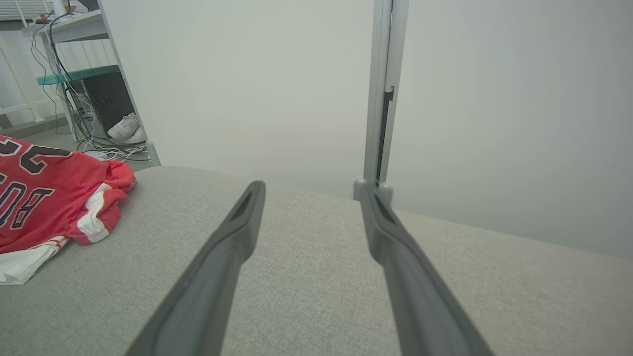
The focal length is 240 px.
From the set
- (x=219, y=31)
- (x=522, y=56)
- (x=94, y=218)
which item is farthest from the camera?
(x=219, y=31)

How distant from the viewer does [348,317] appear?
22.0 cm

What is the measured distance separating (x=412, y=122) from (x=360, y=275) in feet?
1.393

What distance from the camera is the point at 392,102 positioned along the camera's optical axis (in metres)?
0.568

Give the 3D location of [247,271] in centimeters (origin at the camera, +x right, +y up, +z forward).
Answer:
(-7.6, -10.9, 27.2)

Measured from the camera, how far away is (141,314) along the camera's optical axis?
0.760 feet

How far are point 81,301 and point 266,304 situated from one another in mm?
203

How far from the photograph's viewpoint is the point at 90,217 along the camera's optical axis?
12.36 inches

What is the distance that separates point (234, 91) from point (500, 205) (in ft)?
2.586

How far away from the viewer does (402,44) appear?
506 millimetres

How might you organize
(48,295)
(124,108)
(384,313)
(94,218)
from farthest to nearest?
(124,108), (94,218), (48,295), (384,313)

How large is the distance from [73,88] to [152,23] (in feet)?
4.950

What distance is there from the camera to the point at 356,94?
594 millimetres

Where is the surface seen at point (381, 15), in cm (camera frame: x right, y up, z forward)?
(14.0, 33.5, 49.8)

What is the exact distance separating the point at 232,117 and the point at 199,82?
0.162 metres

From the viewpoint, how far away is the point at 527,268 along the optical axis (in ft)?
0.875

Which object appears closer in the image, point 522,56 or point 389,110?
point 522,56

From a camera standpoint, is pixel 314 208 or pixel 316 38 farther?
pixel 316 38

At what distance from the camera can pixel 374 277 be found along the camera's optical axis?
0.259m

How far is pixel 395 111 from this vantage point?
574 mm

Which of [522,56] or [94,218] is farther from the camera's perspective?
[522,56]

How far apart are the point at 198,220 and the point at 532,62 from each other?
63.8 cm

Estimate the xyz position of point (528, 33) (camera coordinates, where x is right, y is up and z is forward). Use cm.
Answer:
(38.0, 25.1, 40.8)
